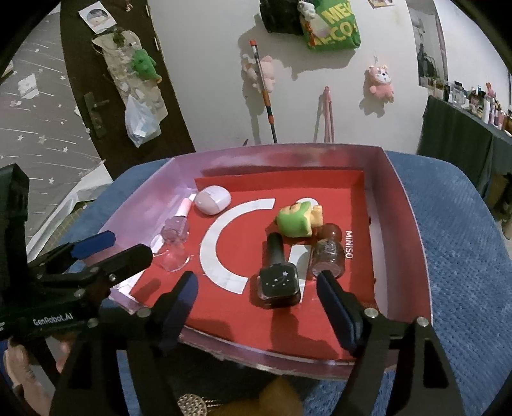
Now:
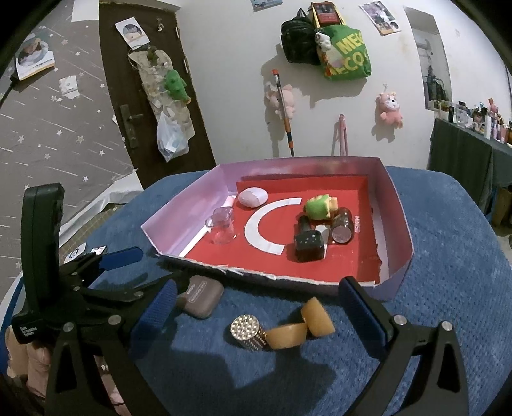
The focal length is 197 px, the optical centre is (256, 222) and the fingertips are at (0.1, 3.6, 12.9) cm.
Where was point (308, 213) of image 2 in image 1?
[281, 230]
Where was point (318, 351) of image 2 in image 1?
out of view
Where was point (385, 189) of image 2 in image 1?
[389, 192]
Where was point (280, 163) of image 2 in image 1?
[248, 153]
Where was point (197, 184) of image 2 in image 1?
[152, 181]
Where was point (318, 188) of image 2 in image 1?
[298, 186]
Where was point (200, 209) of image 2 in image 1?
[156, 214]
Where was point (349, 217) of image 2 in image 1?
[338, 239]
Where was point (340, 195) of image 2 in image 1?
[327, 196]
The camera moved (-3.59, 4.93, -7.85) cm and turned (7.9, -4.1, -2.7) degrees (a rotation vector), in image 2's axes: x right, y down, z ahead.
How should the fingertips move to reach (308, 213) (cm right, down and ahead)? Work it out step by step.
Same point in image 1: (281, 230)
Lens distortion: small
With the camera's turn undone = (281, 230) rotated by (-7.9, 4.1, 2.7) degrees = (295, 259)
Shift in y = 259 - 213 = 46 px
Pixels from centre = 259 - 222 = 37 px
Depth = (focal length * move down - pixels from centre * move ahead) / shift = (197 * 4.93 - 37 * (-7.85)) / 46 = (971.21 - (-290.45)) / 46 = 1261.66 / 46 = 27.4 cm
Right of the camera ~ 7.4 cm
Down from the camera ~ -1.2 cm
Offset = (right, down, depth) - fingertips = (7.4, -1.2, 27.4) - (0.1, 3.6, 12.9) = (7.3, -4.8, 14.5) cm
Between the fingers? no
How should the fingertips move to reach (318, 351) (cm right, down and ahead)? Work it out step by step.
Same point in image 1: out of view, so can't triangulate
Depth ~ 13.7 cm
Right of the camera ~ 5.4 cm
Down from the camera ~ 11.2 cm
Offset = (right, down, depth) - fingertips = (5.4, 11.2, 13.7) - (0.1, 3.6, 12.9) = (5.3, 7.6, 0.8) cm
Between the fingers? no
